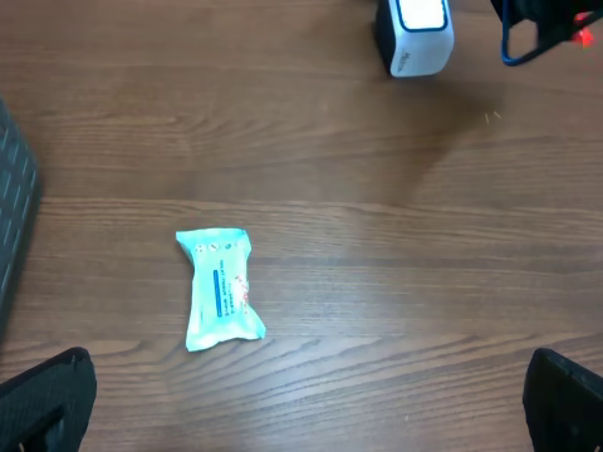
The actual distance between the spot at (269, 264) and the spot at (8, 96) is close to 39.5 centimeters.
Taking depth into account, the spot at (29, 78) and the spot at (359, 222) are 46.4 centimeters apart.
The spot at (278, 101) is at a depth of 55.7 centimeters.
